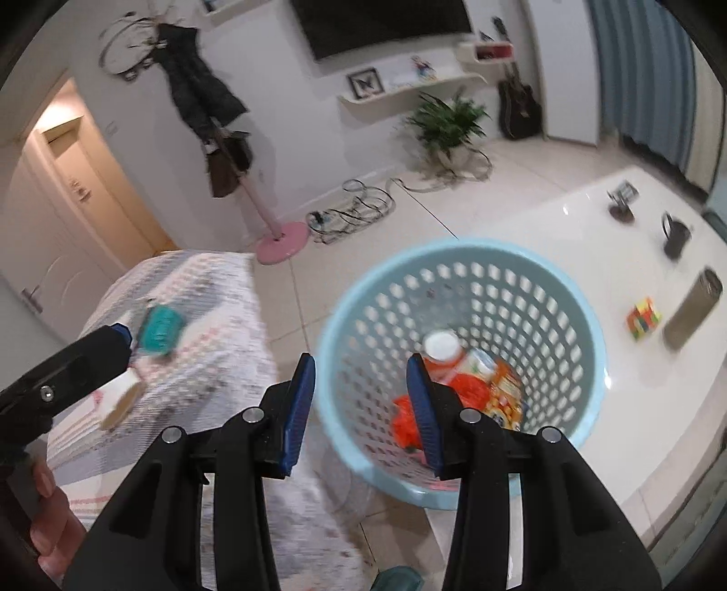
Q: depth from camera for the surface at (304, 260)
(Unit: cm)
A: 145.7 centimeters.
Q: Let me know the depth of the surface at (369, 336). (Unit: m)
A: 0.323 meters or so.
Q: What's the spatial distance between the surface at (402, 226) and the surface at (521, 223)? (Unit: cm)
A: About 81.0 centimeters, straight-line.
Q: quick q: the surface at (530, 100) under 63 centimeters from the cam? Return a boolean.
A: false
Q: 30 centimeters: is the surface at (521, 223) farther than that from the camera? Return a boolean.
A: true
